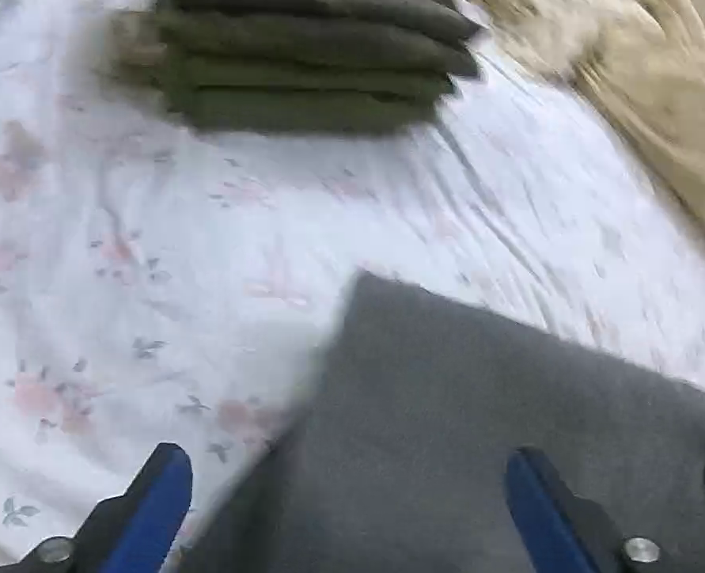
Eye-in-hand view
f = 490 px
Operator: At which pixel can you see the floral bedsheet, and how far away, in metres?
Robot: (92, 259), 0.279 meters
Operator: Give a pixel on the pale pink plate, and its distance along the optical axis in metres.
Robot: Not in this picture
